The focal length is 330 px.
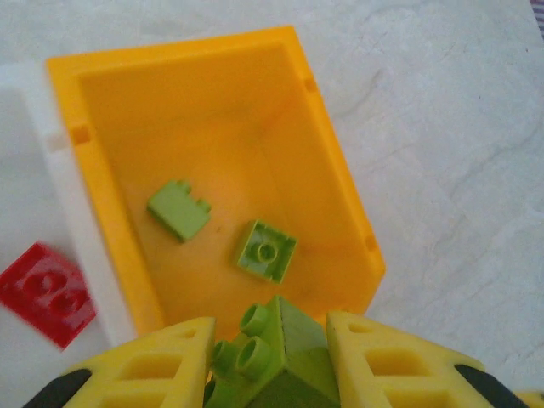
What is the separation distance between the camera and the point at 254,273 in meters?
0.207

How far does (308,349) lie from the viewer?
0.079m

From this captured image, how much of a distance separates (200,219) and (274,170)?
0.071 metres

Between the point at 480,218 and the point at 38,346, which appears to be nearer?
the point at 38,346

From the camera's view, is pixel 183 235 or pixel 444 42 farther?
pixel 444 42

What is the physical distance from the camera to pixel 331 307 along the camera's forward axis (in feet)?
0.666

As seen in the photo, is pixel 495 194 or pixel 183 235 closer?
pixel 183 235

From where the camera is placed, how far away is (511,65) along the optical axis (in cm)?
34.9

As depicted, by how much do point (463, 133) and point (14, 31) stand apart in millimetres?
360

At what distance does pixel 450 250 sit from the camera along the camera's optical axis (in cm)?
29.0

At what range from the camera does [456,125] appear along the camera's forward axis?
312 millimetres

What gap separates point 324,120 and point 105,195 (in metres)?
0.110

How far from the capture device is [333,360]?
74 mm

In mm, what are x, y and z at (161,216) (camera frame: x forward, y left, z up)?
(184, 58, -6)

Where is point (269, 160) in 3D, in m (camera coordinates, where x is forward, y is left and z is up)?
(0.238, -0.001, 0.032)

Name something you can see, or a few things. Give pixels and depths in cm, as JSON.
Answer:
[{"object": "lime green brick", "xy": [285, 361], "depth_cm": 7.0}, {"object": "red brick", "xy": [47, 283], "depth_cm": 16.9}, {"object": "orange bin", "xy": [340, 170], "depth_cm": 17.2}, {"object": "white bin", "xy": [55, 161], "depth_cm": 13.0}]

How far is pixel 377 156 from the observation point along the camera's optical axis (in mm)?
278

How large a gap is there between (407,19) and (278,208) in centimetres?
22.7
